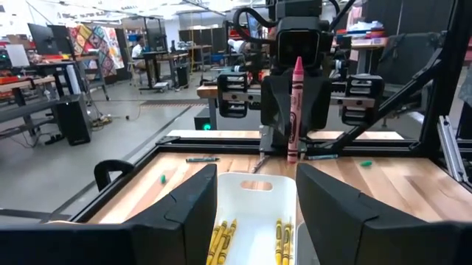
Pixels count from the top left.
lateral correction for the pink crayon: right
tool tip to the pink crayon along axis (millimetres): 111
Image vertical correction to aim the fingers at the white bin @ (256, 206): down
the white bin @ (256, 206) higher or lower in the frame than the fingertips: lower
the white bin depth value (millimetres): 440
